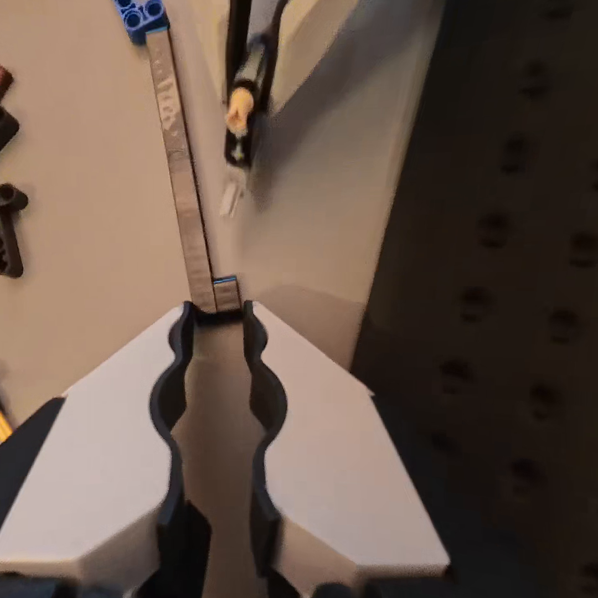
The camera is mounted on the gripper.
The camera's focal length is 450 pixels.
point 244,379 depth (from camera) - 15.0 centimetres
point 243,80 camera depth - 11.8 centimetres
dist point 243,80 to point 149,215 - 6.0 centimetres
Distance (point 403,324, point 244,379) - 5.4 centimetres
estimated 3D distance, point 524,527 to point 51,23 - 22.7 centimetres
